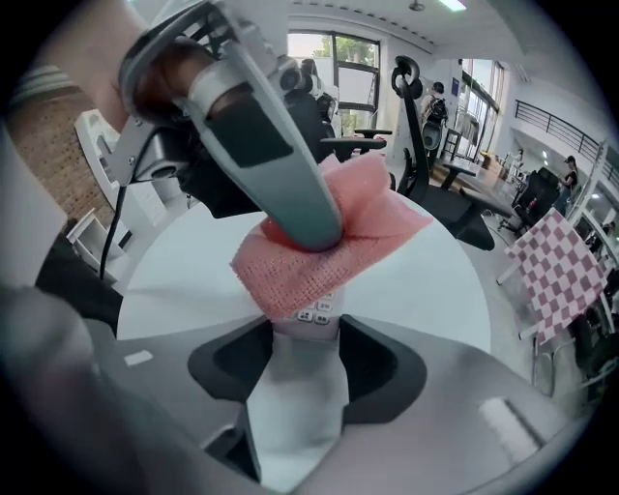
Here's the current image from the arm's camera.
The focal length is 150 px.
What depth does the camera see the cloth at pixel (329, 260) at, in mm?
Depth: 93 millimetres.
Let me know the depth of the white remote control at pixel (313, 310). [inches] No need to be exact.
Its depth is about 3 inches.
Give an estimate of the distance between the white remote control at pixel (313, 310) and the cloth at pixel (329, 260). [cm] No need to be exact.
Roughly 3 centimetres.
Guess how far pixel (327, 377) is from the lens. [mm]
I'd say 85 millimetres.
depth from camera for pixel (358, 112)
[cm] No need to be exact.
206 centimetres, roughly.
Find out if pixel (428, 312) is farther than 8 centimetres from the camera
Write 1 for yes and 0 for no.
1
